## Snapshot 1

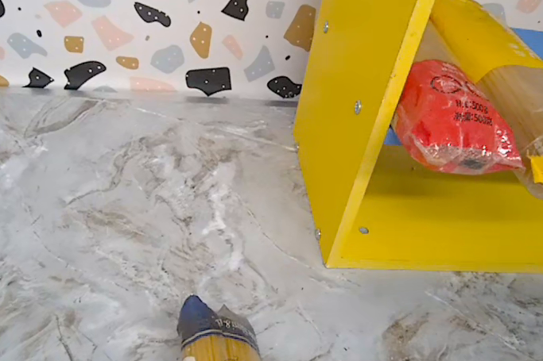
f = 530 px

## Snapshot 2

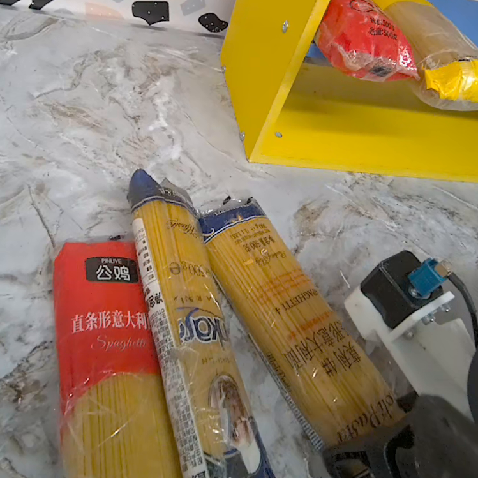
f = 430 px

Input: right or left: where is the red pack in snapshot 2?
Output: right
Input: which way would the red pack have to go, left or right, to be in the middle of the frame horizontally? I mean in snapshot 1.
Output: left
